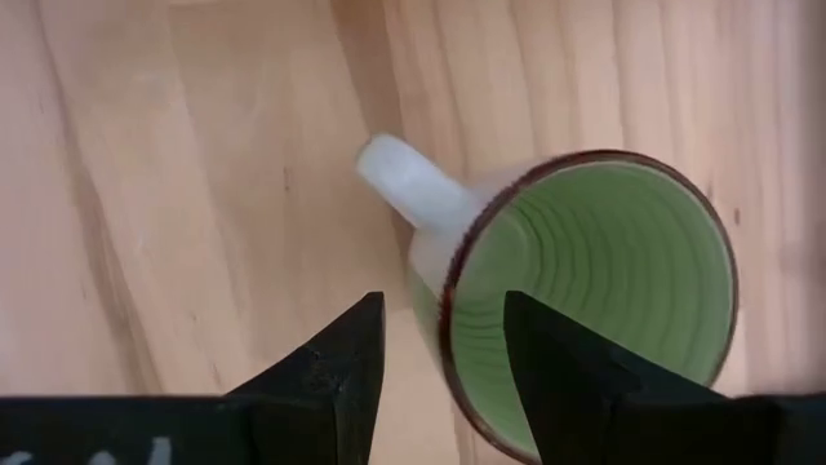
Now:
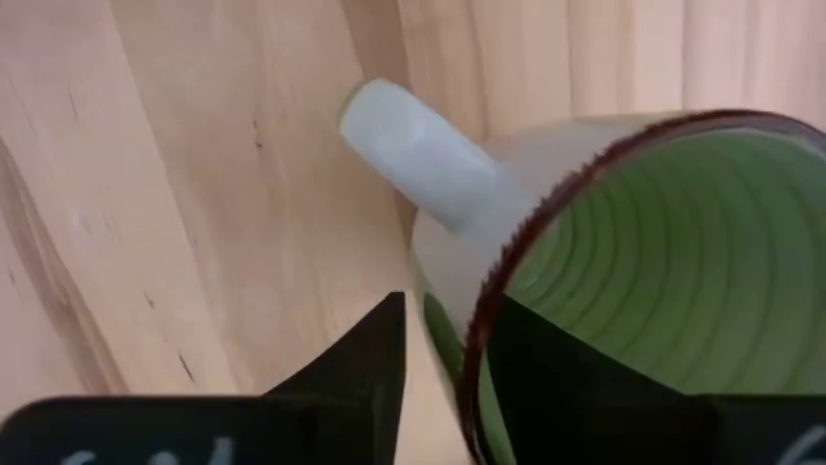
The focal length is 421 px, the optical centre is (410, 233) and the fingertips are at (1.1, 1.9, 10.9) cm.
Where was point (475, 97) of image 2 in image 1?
[457, 147]
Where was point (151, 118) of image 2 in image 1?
[206, 167]
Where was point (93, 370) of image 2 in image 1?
[136, 374]
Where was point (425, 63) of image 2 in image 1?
[417, 123]
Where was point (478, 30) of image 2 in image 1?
[458, 98]
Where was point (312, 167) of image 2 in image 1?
[328, 203]
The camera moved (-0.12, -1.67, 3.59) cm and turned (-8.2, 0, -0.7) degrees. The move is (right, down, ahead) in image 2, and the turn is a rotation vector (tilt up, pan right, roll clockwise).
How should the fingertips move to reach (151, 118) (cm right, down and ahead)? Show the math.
In image 1: (206, 167)
Lens distortion: small
Without the rotation = (206, 167) rotated by (8.2, 0, 0.7) degrees = (200, 101)
Parallax in x = 200 - 151 = 49 px
Pixels from centre = 200 - 410 = -210 px
Depth = (focal length * move right - pixels from centre * move ahead) / parallax = (421 * (-0.12) - (-210) * 3.59) / 49 = (-50.52 - (-753.9)) / 49 = 703.38 / 49 = 14.4 cm
Right of the camera ≈ -9.0 cm
Down from the camera ≈ -4.0 cm
From the fingertips = (right, down, depth) - fingertips = (-9.0, -4.0, 14.4) - (1.1, 1.9, 10.9) = (-10.1, -5.9, 3.5) cm
Between the fingers? no
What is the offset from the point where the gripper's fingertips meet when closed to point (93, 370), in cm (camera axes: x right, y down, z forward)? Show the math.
In image 1: (136, 374)
Lens distortion: small
Without the rotation = (136, 374) rotated by (8.2, 0, 0.7) degrees = (144, 306)
Parallax in y = 306 - 370 = -64 px
Pixels from centre = 306 - 233 = 73 px
Depth = (focal length * move down - pixels from centre * move ahead) / parallax = (421 * (-1.67) - 73 * 3.59) / (-64) = (-703.07 - 262.07) / (-64) = -965.14 / (-64) = 15.1 cm
Right of the camera ≈ -11.6 cm
Down from the camera ≈ 5.0 cm
From the fingertips = (right, down, depth) - fingertips = (-11.6, 5.0, 15.1) - (1.1, 1.9, 10.9) = (-12.7, 3.1, 4.2) cm
Between the fingers? no
